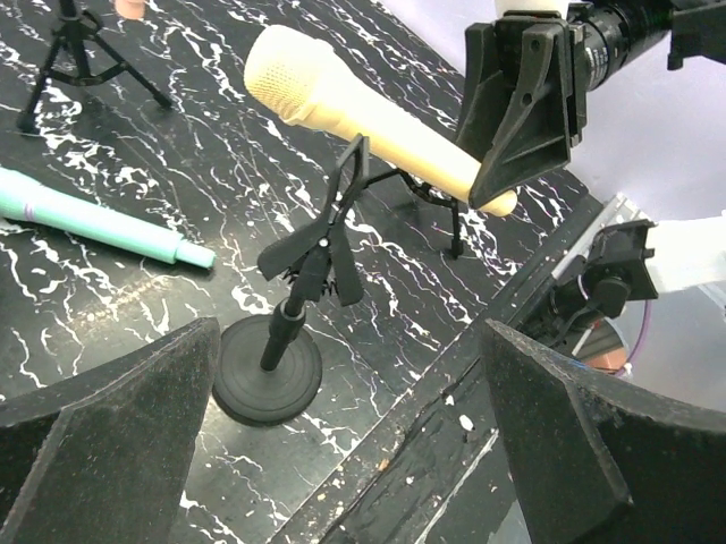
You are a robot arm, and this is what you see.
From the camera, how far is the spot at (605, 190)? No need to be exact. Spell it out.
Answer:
seventy-five centimetres
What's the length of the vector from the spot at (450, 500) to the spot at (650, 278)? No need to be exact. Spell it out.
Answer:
thirty-one centimetres
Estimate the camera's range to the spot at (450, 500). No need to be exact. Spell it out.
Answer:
forty-three centimetres
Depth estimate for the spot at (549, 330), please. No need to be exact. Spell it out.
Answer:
fifty-six centimetres
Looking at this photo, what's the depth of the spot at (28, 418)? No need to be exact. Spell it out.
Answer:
seven centimetres
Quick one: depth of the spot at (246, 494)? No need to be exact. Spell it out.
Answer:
thirty-eight centimetres
